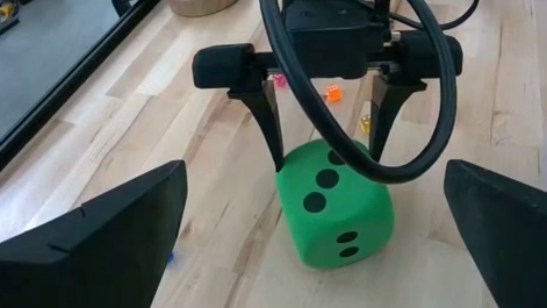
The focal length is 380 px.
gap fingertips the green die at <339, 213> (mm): 167
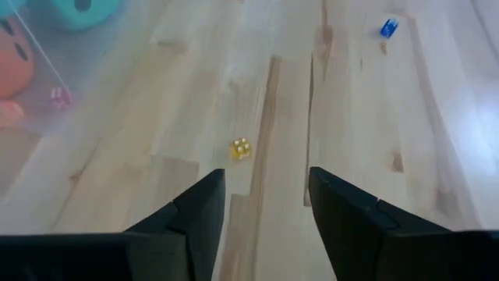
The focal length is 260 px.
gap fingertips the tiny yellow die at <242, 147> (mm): 110
